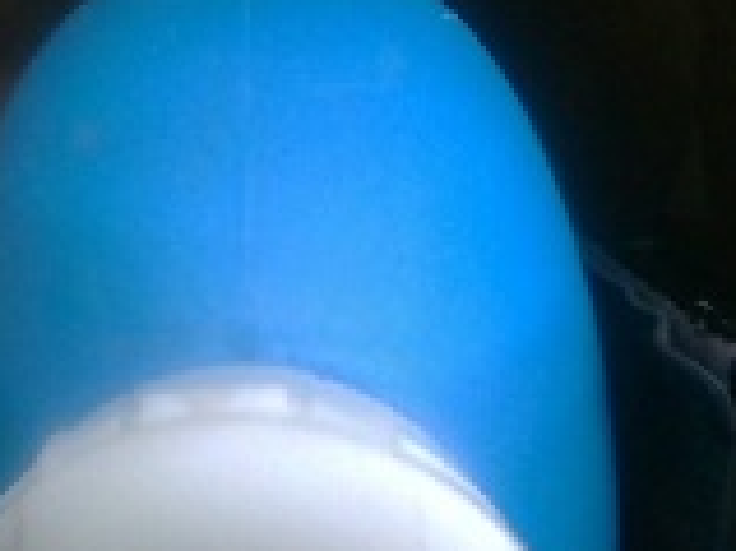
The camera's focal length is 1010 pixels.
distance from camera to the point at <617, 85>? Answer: Estimated at 14.1 centimetres.
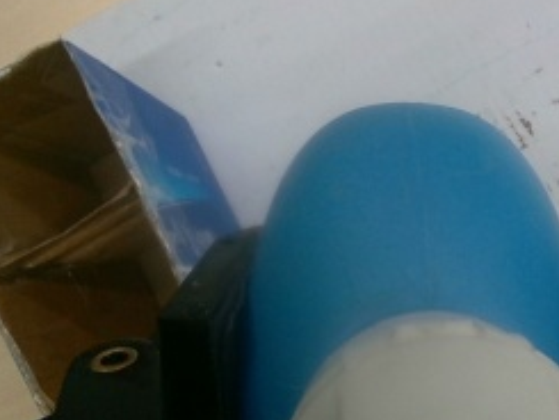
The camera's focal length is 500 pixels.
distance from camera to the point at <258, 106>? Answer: Estimated at 43.6 centimetres.
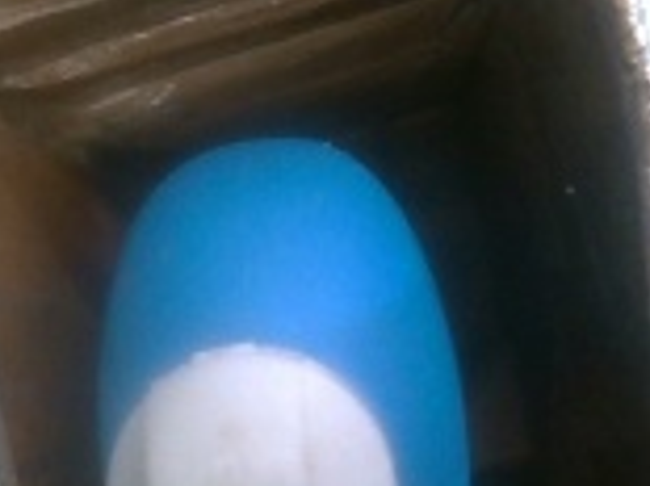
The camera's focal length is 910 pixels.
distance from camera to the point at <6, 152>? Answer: Estimated at 15.9 centimetres.
